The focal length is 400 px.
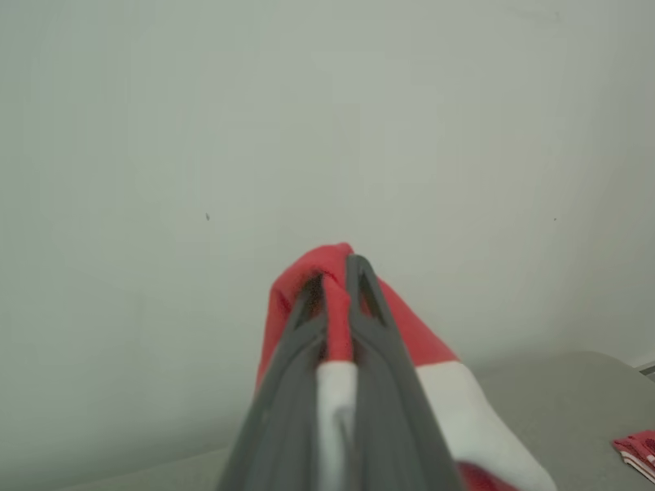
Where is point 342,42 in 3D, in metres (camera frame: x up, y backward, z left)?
(0.233, -0.455, -0.017)

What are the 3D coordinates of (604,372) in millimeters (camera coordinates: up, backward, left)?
(-213, -637, -465)

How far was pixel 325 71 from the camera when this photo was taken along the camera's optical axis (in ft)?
1.51

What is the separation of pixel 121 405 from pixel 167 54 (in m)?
0.45

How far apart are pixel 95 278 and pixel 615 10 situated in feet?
2.62

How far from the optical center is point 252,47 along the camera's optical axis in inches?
16.74

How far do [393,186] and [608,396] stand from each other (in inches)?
18.12

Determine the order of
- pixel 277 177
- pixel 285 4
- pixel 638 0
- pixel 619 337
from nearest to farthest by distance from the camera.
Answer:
pixel 285 4, pixel 277 177, pixel 638 0, pixel 619 337

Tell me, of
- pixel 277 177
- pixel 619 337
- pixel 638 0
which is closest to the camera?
pixel 277 177

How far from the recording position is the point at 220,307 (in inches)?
20.83

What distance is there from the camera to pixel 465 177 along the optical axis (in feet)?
1.94

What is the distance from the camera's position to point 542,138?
611mm

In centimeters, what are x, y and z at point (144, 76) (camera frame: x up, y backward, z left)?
(17.2, -40.0, 18.5)

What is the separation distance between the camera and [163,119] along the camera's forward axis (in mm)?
420

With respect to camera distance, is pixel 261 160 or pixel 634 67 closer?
pixel 261 160

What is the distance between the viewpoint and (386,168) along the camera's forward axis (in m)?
0.54

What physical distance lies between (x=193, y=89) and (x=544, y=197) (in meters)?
0.57

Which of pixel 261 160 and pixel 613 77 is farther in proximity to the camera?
pixel 613 77

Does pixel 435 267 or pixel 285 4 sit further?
pixel 435 267

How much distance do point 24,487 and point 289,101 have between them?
2.070 ft

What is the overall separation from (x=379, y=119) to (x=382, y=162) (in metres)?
0.06

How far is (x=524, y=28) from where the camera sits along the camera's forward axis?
52.4cm

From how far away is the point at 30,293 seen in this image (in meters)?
0.43
